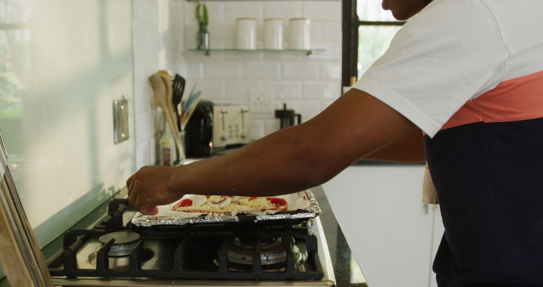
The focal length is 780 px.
**what depth is the black spatula at**
231 centimetres

**what depth is the uncooked pizza at**
169 centimetres

**what depth is the burner cap near (120, 237) at**
148 centimetres

